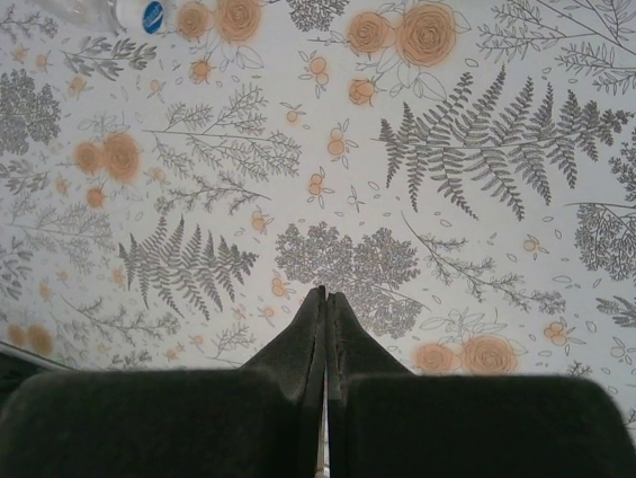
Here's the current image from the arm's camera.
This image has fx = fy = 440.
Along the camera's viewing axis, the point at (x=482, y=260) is 12.4in out.
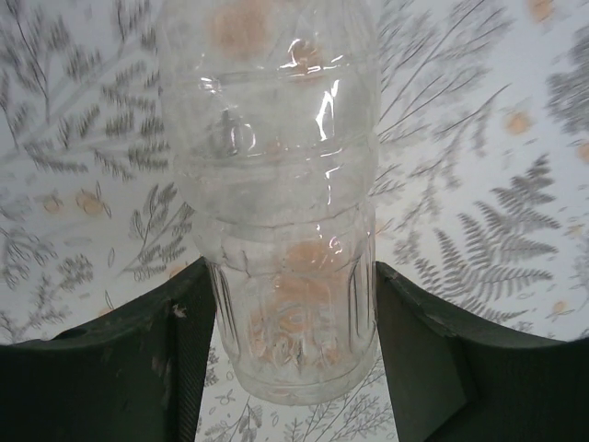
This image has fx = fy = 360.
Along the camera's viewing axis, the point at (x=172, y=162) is 7.5in out.
